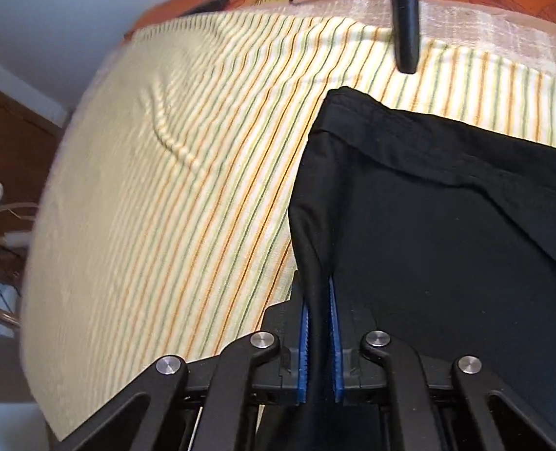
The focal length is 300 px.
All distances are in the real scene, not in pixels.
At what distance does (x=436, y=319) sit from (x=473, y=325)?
1.8 cm

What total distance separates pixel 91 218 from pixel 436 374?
1.041ft

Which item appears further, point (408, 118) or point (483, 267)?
point (408, 118)

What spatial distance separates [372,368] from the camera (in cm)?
6.9

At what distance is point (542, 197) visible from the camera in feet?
0.34

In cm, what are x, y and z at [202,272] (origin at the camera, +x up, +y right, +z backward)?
(-3.1, -5.0, -19.2)

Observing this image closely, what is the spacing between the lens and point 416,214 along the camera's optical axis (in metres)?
0.13

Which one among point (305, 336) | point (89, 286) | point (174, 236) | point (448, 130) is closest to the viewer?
point (305, 336)

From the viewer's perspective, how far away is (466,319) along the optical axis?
108 mm

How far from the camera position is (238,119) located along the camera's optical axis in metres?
0.20

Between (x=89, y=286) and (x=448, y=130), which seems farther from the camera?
(x=89, y=286)

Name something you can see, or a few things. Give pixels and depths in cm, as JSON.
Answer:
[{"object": "striped bed", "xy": [175, 169], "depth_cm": 22.5}, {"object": "pants", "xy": [482, 237], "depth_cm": 11.5}]

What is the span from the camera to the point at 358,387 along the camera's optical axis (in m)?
0.06

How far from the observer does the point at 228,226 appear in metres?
0.19

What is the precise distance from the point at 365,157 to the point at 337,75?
74 millimetres

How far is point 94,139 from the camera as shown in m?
0.31

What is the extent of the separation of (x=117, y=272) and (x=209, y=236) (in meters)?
0.11

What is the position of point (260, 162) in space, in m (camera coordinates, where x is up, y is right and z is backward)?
(0.040, -0.012, -0.189)
